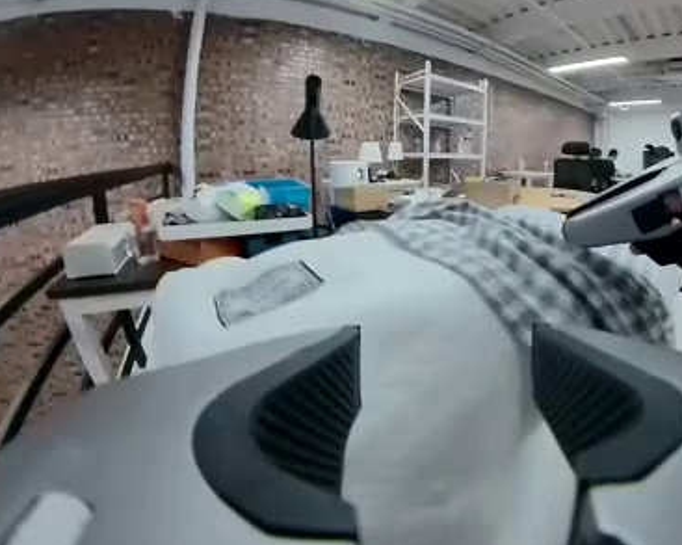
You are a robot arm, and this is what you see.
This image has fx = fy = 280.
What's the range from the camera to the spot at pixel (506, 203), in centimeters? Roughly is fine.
Around 107 cm.
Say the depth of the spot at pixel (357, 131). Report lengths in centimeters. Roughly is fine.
Estimated at 290 cm.
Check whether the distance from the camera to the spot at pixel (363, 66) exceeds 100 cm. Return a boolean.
true
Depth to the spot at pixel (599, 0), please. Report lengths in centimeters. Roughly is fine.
Maybe 113 cm.
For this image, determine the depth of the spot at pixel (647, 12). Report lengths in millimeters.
Roughly 966 mm.
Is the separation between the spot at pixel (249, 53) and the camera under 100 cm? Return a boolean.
false
